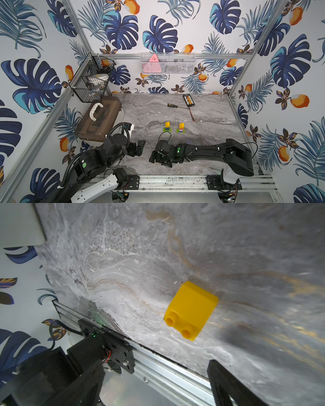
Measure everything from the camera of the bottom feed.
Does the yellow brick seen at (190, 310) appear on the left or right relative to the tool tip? right
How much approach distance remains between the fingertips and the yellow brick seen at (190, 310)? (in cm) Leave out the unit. 1.7
